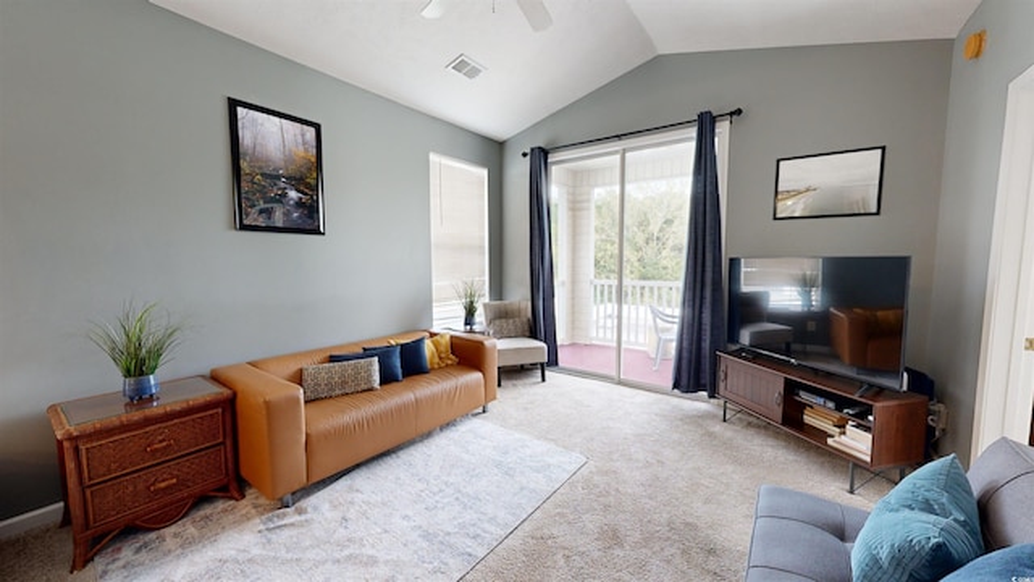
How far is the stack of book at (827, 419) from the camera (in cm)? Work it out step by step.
Edges: (803, 410), (844, 429)
True size ≈ 27.5 cm
Size in pixels = √((844 − 803)² + (429 − 410)²) = 45 px
Focal length ≈ 390 px
Depth = focal length × true size / size in pixels = 390 × 27.5 / 45 = 238.3 cm
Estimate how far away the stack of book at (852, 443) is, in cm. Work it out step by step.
Edges: (828, 439), (870, 460)
True size ≈ 26.6 cm
Size in pixels = √((870 − 828)² + (460 − 439)²) = 47 px
Depth = focal length × true size / size in pixels = 390 × 26.6 / 47 = 220.7 cm
